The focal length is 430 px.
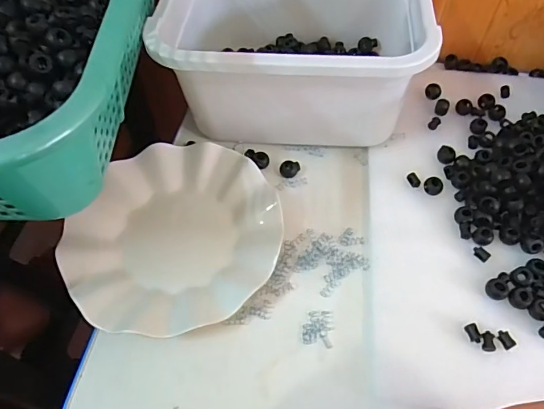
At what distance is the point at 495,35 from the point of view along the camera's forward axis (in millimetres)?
498

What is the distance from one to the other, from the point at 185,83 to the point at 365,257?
230 millimetres

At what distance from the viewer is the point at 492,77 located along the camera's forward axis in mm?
508

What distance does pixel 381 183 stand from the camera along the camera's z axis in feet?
1.374

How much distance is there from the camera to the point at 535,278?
1.149 ft

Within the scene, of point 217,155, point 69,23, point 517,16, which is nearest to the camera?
point 69,23

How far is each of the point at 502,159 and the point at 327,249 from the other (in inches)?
7.65

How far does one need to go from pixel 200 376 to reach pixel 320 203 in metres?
0.187

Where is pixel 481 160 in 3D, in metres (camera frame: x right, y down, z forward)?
(0.209, -0.044, 0.421)

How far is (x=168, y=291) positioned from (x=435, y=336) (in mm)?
218

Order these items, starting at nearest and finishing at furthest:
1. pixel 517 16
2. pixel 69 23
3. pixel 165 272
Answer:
pixel 69 23
pixel 165 272
pixel 517 16

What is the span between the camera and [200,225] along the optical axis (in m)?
0.407

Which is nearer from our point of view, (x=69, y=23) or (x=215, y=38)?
(x=69, y=23)

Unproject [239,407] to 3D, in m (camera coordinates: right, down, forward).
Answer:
(-0.024, 0.150, 0.323)

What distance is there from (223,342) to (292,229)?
0.384ft

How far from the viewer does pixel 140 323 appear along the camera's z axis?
340 mm

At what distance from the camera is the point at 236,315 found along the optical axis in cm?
35.6

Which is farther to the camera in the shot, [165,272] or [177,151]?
[177,151]

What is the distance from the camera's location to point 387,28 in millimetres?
488

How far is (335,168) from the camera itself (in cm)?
44.3

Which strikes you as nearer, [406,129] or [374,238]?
[374,238]

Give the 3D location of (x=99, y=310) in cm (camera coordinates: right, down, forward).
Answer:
(-13.2, 8.2, 34.3)

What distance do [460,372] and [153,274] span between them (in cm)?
26.1
